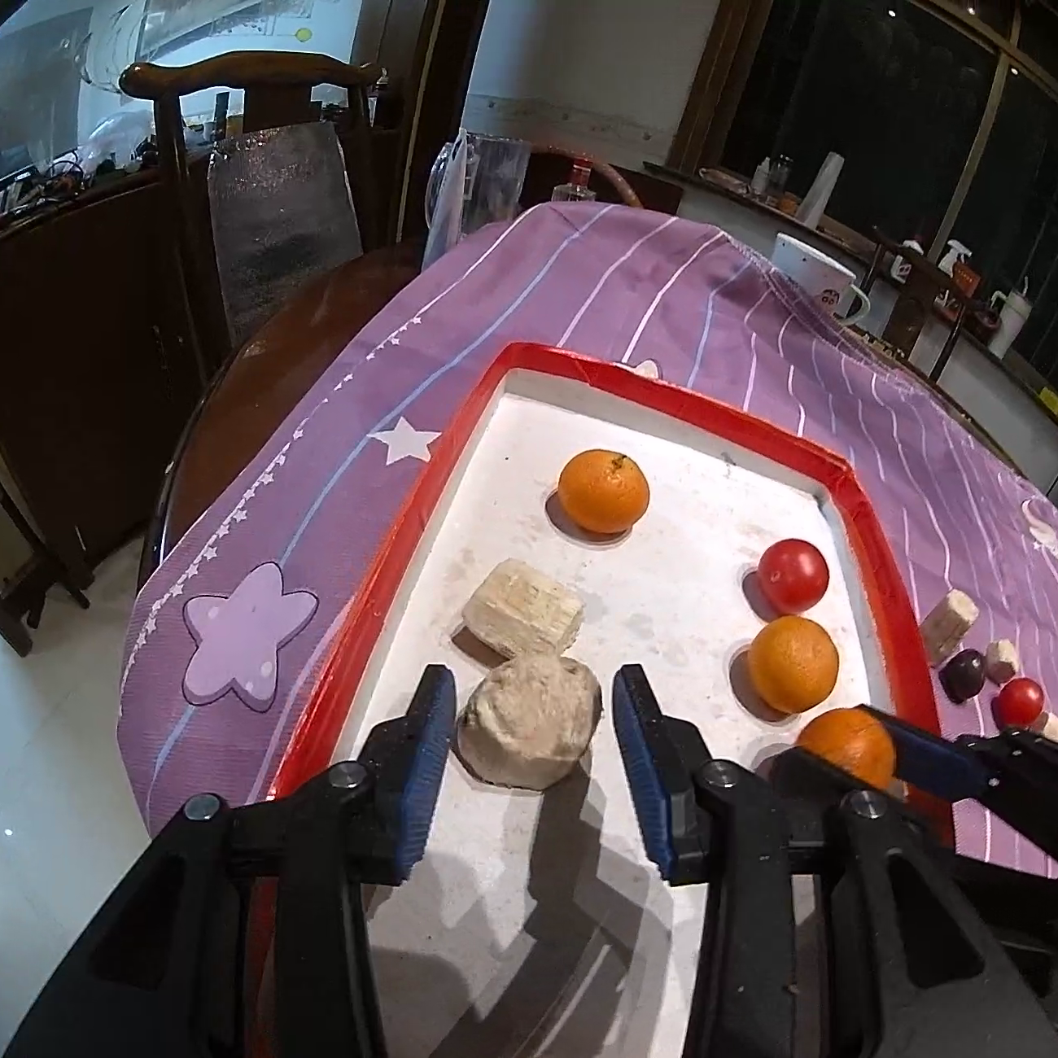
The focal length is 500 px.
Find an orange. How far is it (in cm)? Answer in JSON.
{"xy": [602, 490], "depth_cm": 18.0}
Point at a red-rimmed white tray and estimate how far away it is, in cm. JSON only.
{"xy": [535, 931], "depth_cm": 10.1}
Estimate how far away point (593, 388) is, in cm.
24.1
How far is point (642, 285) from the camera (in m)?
0.338
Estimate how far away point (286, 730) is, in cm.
13.6
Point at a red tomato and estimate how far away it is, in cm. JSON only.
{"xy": [792, 567], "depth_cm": 17.5}
